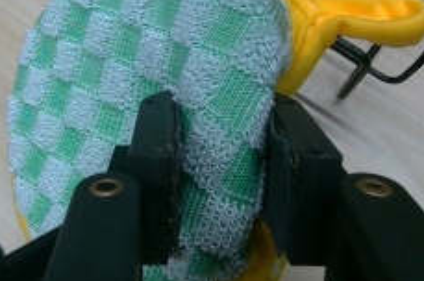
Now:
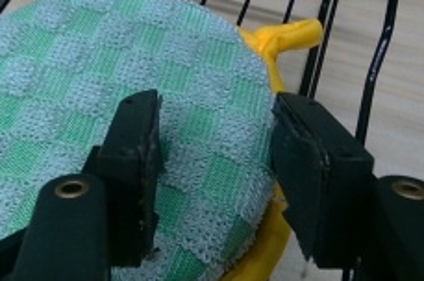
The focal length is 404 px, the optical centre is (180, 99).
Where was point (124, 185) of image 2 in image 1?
on the gripper
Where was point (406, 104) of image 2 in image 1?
out of view
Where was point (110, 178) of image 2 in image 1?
on the gripper
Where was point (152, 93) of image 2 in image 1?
on the gripper
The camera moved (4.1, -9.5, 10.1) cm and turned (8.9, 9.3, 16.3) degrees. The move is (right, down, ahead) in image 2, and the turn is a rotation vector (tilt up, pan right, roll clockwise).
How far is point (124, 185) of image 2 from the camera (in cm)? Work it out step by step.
Same point in image 1: it moves with the camera, so can't triangulate
Estimated depth ≈ 6.8 cm
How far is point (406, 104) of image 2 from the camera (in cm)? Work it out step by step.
Same point in image 1: out of view, so can't triangulate
Estimated depth ≈ 18.2 cm
